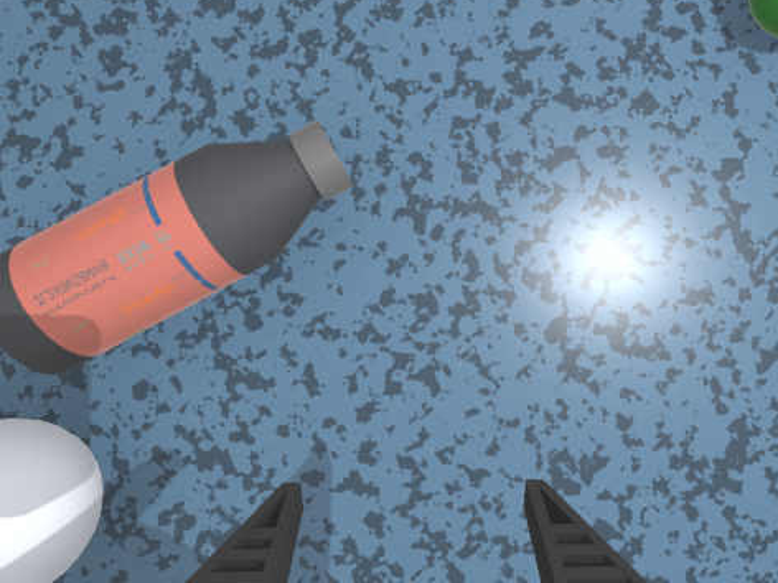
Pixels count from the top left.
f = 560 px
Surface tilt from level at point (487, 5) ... 0°
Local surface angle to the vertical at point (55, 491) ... 25°
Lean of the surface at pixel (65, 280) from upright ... 85°
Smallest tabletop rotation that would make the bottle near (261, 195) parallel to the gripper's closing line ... 28°
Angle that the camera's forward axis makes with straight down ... 3°
